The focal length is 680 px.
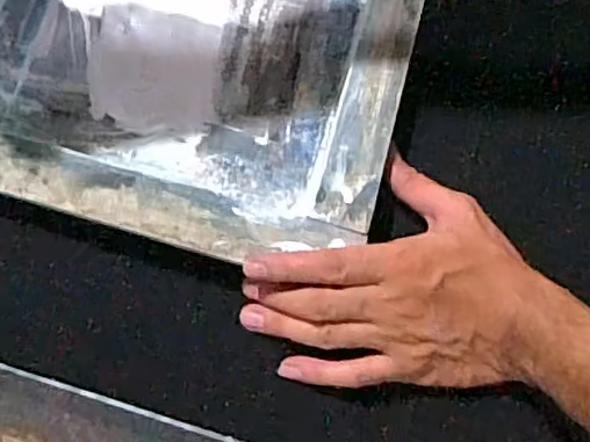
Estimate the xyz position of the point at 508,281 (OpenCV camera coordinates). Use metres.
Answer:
(0.117, 0.032, 0.393)

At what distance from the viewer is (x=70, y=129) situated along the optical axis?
1.413 feet

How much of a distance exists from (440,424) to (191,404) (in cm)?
14.9

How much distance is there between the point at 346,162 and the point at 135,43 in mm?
163

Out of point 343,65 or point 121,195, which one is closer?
point 121,195

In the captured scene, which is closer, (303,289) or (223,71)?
(303,289)

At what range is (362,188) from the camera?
0.41 m

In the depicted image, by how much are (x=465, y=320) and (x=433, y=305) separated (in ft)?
0.07

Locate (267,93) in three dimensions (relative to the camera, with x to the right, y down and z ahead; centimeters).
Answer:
(-1.9, -8.6, 44.7)

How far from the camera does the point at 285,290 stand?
1.304ft

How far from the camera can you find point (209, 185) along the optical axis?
1.423ft

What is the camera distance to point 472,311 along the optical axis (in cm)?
39.3

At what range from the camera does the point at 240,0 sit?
45.4 cm

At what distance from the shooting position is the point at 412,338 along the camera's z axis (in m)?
0.40

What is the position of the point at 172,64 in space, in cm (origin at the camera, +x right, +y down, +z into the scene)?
(-8.2, -10.5, 44.0)

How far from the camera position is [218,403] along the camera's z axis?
0.42 metres

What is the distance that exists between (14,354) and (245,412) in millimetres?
144

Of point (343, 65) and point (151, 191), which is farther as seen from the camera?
point (343, 65)

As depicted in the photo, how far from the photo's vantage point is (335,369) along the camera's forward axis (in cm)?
41.0

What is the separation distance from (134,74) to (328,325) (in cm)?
20.2

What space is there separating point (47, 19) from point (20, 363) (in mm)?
225
